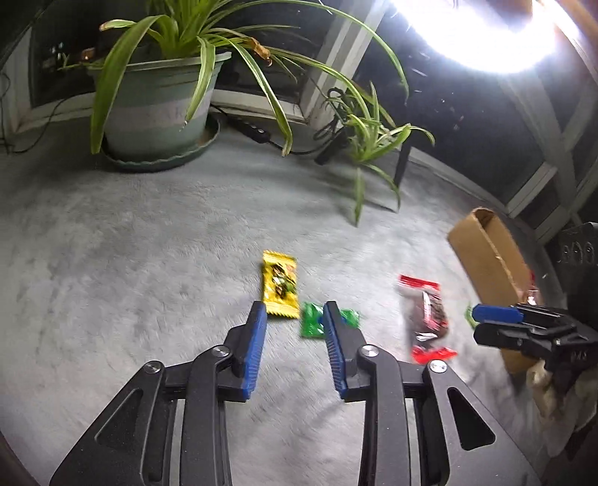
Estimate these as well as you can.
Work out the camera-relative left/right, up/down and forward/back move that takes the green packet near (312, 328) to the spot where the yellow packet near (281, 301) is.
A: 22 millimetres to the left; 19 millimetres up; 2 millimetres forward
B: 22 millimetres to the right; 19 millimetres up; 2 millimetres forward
A
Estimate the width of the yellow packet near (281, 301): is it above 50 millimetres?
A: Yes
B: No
B
